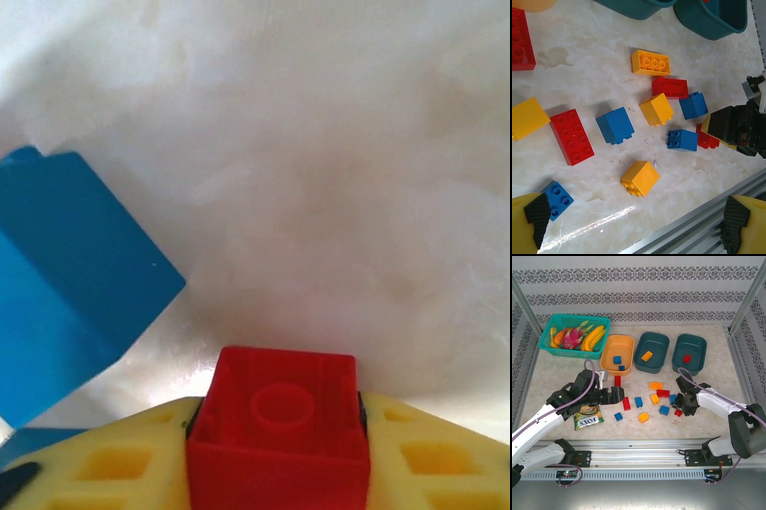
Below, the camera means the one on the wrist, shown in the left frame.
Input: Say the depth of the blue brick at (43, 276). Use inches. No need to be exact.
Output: 3 in
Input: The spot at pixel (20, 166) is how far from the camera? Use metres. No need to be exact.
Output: 0.08 m
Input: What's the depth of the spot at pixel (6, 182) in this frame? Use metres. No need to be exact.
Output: 0.07 m
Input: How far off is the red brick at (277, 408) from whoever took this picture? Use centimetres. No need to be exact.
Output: 8 cm
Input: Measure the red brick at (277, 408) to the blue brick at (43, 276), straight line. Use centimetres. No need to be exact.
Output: 5 cm
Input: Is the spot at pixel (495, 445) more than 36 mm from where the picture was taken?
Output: yes
